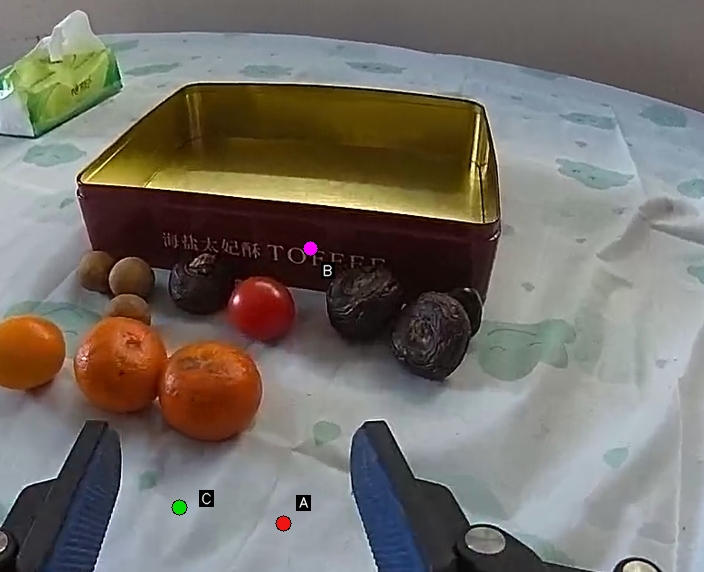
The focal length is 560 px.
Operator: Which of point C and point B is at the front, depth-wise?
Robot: Point C
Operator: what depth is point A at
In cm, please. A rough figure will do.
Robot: About 19 cm
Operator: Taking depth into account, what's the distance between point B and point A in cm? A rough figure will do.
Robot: About 14 cm
